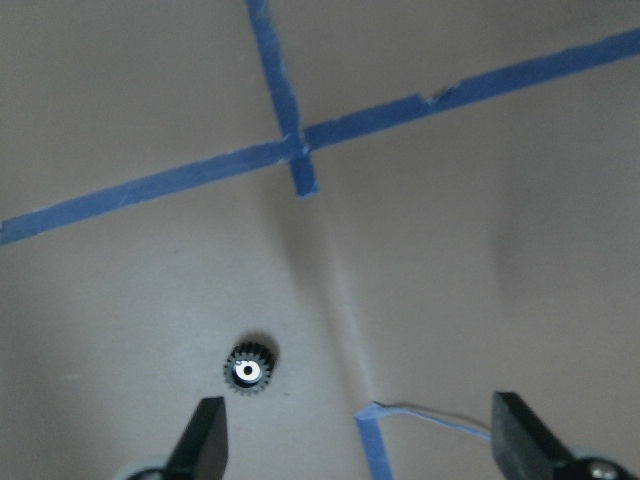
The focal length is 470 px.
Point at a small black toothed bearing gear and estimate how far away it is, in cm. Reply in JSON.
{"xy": [250, 364], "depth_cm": 21.1}
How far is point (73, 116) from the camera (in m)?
0.196
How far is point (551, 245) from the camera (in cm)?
20.0
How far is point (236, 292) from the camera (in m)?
0.208
